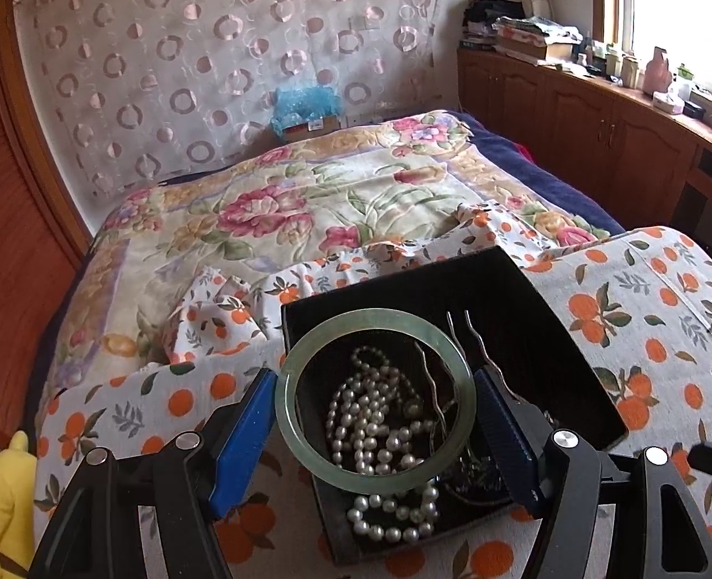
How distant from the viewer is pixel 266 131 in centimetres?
173.2

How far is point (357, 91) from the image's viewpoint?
5.594 ft

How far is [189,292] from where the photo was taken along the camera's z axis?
674 millimetres

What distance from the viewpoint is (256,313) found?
1.919 ft

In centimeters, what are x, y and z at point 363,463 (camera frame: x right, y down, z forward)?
(0.3, 8.7, 15.6)

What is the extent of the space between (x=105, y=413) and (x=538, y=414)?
0.282 metres

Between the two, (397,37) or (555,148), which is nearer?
(555,148)

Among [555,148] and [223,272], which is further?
[555,148]

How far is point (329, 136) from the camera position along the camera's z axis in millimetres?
1173

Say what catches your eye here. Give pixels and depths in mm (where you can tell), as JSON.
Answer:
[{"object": "pearl necklace", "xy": [372, 440]}, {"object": "open black box", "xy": [543, 329], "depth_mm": 152}, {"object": "pale green jade bangle", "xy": [377, 317]}, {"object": "floral blanket", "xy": [294, 197], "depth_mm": 943}]

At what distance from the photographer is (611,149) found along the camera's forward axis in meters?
0.989

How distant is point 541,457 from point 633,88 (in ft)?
5.627

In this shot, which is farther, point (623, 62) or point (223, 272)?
point (623, 62)

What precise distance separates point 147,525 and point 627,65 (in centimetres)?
188.7

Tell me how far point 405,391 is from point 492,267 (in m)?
0.086

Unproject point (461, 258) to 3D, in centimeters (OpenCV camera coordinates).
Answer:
(5.8, -1.7, 18.0)

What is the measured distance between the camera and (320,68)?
5.203ft

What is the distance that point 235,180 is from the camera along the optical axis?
1.086 m
